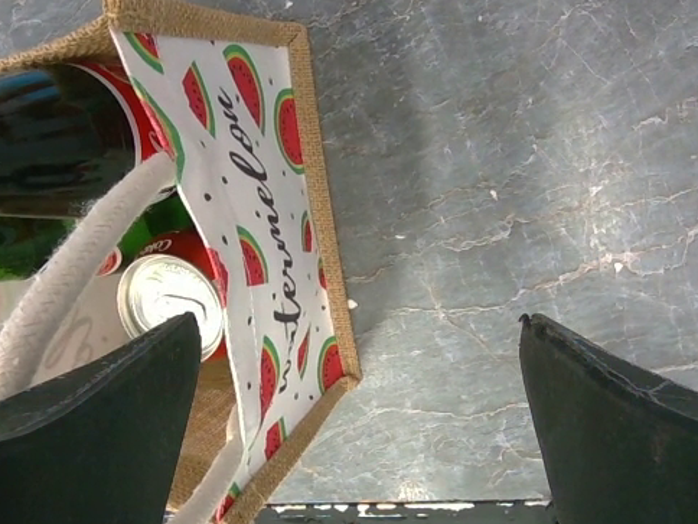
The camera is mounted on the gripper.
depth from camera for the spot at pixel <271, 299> 24.9 cm.
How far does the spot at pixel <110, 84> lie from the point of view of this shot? 19.9 cm.
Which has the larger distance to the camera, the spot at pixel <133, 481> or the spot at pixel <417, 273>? The spot at pixel <417, 273>.
